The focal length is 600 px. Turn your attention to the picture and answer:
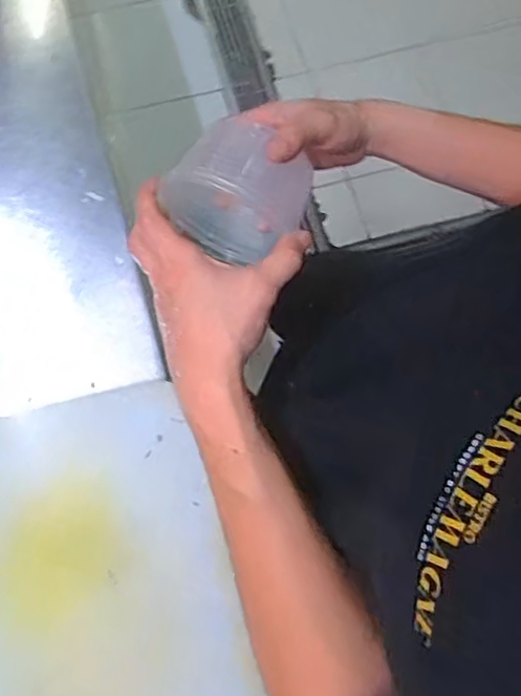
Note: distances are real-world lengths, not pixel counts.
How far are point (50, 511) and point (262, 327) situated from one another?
23.9cm

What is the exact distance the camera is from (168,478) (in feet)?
1.691

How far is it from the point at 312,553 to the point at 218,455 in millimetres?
69

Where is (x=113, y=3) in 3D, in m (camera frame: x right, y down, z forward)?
(-0.355, -0.848, 1.294)

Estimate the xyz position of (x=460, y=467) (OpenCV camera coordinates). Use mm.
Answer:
(69, 37, 262)

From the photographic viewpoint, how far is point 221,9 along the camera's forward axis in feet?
4.558

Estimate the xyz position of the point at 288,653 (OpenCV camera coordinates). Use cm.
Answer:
(0.7, 14.7, 38.0)

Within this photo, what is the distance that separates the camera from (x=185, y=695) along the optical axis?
1.689ft

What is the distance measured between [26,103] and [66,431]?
1.032 ft

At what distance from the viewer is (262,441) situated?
0.398 metres

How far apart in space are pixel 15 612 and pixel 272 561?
0.751 feet

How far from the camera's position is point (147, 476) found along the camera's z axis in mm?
512

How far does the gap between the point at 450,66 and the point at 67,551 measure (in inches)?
53.78

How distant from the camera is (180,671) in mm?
513

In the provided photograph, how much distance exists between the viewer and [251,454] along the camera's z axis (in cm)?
39.2

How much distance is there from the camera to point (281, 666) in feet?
1.251

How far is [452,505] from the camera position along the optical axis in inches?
10.07
